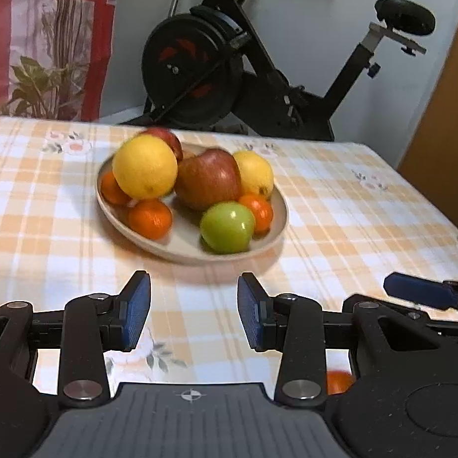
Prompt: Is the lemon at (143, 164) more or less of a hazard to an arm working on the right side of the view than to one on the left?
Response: less

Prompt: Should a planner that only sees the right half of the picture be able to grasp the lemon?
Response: no

